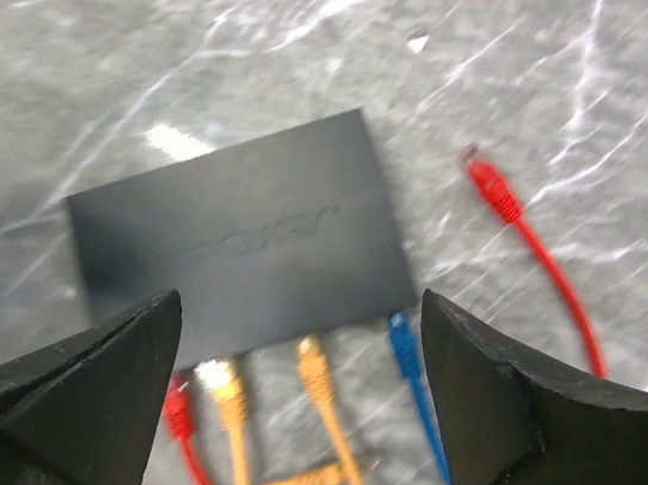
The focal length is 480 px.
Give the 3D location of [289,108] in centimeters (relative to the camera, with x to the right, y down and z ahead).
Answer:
(-1.9, -7.3, 26.0)

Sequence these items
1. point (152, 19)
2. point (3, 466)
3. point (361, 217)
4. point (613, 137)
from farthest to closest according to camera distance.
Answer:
point (152, 19)
point (613, 137)
point (361, 217)
point (3, 466)

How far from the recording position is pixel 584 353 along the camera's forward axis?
9.42 inches

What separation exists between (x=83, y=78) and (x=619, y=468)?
0.985 ft

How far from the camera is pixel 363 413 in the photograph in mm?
243

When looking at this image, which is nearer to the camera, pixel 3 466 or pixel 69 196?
pixel 3 466

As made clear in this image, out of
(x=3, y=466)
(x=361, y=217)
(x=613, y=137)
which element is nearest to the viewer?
(x=3, y=466)

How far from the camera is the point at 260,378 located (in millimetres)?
247

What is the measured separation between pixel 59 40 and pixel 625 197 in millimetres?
325

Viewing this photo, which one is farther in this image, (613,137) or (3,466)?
(613,137)

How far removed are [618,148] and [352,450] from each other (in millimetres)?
209

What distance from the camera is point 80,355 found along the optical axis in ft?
0.302

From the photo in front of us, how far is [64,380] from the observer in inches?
3.21

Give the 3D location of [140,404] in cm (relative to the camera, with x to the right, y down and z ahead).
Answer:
(-4.5, 4.0, 11.6)

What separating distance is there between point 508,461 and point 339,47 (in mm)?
233

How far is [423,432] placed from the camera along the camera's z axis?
24.0 cm

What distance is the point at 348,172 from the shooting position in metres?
0.229

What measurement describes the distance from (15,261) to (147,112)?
0.369 feet

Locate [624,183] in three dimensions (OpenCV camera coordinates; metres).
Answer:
(0.155, -0.031, 0.246)

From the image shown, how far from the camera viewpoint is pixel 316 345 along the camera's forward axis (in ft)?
0.759

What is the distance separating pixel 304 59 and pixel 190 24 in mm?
69

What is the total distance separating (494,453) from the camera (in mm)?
87
